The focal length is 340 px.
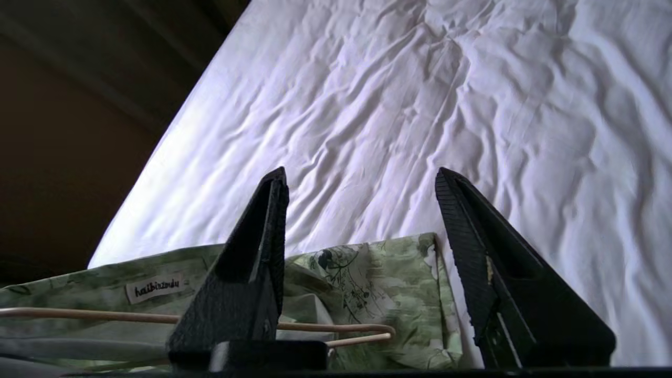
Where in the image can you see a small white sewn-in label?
(156,287)

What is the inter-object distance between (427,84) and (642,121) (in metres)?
0.28

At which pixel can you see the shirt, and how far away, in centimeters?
(367, 273), 46.4 centimeters

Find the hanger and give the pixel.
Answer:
(105, 315)

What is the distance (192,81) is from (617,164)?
1590 mm

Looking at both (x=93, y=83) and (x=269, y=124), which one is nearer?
(x=269, y=124)

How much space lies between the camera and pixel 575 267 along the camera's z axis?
38.8 centimetres

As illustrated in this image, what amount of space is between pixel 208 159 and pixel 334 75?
304mm

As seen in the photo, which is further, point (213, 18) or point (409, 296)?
point (213, 18)

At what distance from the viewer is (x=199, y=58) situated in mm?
1520

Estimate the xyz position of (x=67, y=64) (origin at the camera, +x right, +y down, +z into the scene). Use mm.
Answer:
(-955, -446, 1185)

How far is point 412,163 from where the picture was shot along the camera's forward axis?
0.52m

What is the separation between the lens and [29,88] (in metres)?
1.12

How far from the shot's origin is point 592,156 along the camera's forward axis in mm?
423

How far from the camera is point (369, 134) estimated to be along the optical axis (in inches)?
22.17

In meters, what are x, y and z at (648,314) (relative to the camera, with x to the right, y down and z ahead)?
(0.323, 0.129, 0.347)

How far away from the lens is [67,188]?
1.32m

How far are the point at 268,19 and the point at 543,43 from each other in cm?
57.3

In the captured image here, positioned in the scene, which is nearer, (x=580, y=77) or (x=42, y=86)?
(x=580, y=77)

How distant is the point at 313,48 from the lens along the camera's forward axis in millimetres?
689
